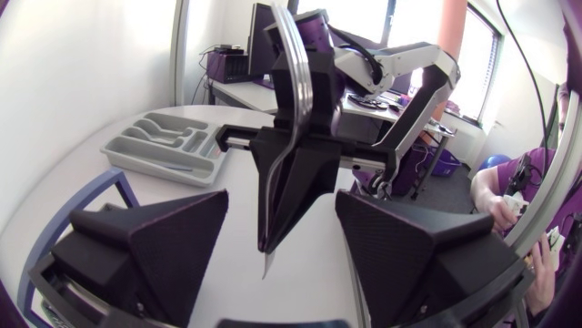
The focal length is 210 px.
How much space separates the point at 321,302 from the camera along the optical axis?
269mm

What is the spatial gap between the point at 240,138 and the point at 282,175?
64mm

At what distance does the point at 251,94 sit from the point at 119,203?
959 millimetres

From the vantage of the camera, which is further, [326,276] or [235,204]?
[235,204]

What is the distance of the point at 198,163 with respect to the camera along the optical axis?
504 millimetres

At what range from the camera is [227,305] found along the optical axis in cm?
24.2

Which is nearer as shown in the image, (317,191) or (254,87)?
(317,191)

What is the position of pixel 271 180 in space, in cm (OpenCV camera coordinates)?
(-0.8, 2.2, 14.3)

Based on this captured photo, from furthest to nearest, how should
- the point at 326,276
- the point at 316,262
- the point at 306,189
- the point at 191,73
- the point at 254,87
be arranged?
the point at 191,73 > the point at 254,87 > the point at 316,262 > the point at 326,276 > the point at 306,189

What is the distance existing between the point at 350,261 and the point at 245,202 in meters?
0.258

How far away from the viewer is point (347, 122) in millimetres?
2260

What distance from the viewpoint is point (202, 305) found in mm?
231

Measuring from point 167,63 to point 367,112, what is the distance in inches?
52.68

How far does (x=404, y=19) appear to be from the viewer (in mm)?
1748

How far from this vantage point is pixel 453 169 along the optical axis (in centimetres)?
211.3

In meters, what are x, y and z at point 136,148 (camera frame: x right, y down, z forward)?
(-0.422, 0.000, 0.491)

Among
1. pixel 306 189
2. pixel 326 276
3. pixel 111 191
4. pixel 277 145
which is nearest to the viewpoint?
pixel 306 189

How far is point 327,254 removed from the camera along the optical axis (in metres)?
0.357

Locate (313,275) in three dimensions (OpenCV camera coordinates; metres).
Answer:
(0.055, 0.225, 0.315)

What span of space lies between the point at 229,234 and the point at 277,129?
283 millimetres

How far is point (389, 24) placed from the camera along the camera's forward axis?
1.818 m

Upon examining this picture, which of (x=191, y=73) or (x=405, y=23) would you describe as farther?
(x=405, y=23)

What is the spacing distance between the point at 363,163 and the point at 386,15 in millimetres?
2494
